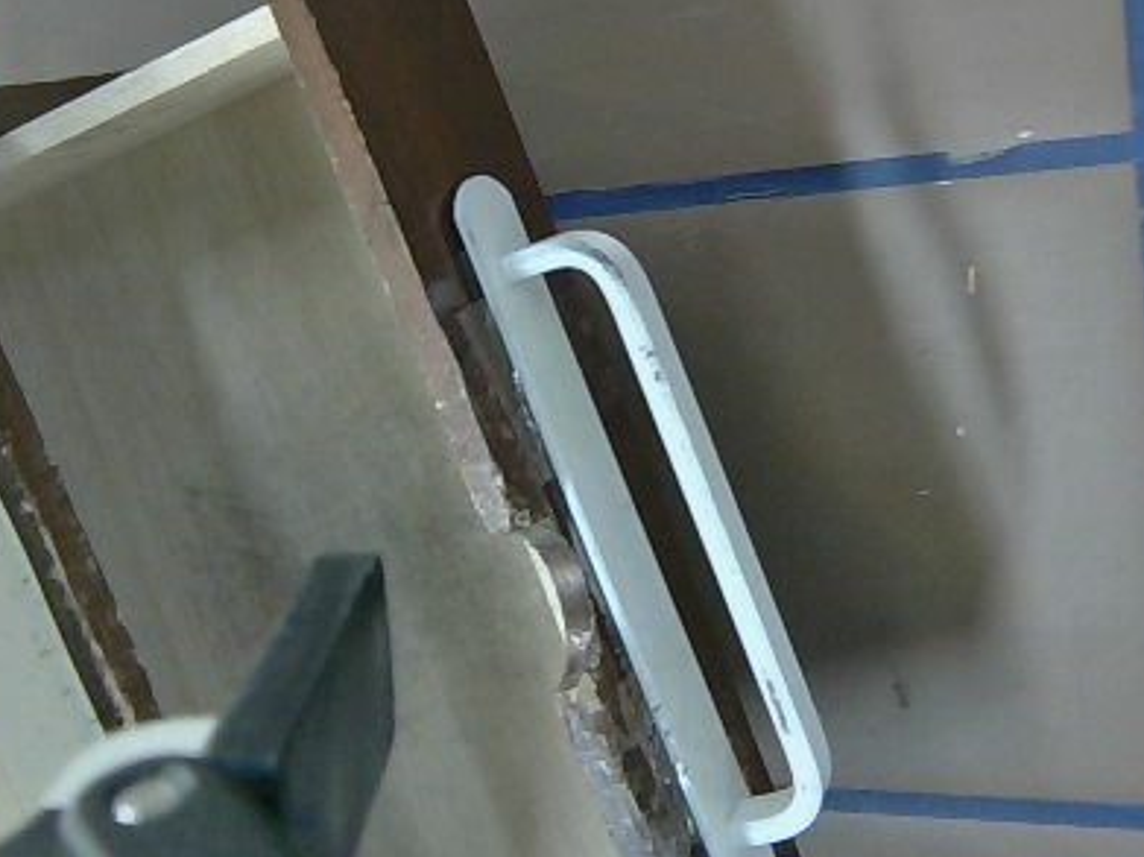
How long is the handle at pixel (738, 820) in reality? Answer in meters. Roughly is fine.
Around 0.16 m long.
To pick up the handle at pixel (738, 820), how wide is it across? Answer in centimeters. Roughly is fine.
4 cm or so.
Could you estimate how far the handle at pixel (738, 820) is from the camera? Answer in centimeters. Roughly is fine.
Maybe 35 cm.
